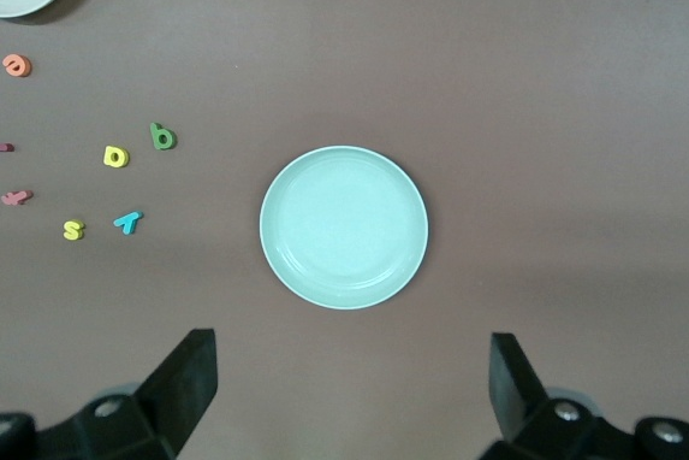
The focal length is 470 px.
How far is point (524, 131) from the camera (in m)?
0.543
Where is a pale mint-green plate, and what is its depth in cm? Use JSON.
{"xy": [343, 219], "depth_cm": 56.7}
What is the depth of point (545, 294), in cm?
57.3
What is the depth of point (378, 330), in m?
0.592
